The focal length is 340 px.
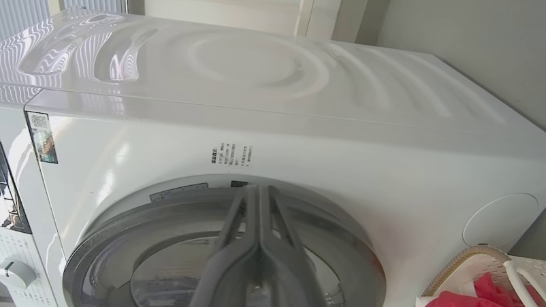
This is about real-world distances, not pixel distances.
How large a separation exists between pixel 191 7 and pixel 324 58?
841mm

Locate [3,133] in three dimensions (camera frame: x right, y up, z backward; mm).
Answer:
(-333, 26, -382)

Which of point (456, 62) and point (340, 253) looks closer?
point (340, 253)

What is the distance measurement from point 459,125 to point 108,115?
47.8 centimetres

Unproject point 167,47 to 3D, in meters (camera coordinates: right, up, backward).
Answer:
(-0.202, 0.200, -0.624)

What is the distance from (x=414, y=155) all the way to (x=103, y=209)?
0.43m

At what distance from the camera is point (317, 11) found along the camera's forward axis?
1.37 m

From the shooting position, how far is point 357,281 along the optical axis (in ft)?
1.64

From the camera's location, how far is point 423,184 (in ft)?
1.52

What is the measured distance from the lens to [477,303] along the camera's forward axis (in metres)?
0.46

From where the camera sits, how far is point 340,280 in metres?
0.50

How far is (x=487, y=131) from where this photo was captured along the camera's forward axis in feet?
1.62

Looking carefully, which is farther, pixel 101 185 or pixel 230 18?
pixel 230 18

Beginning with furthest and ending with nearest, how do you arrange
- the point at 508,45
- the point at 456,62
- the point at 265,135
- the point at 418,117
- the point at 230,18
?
the point at 230,18
the point at 456,62
the point at 508,45
the point at 418,117
the point at 265,135

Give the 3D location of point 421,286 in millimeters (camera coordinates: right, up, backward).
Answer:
(255, -230, -580)

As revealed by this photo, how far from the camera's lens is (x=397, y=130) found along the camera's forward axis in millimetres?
460

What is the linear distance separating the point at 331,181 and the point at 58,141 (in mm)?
351

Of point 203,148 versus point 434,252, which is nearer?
point 203,148

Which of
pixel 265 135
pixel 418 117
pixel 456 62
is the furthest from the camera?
pixel 456 62

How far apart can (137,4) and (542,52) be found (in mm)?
1305

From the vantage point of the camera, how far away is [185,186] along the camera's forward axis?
1.421 feet

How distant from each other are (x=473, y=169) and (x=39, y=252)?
0.65m

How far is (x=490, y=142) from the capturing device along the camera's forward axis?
466 millimetres
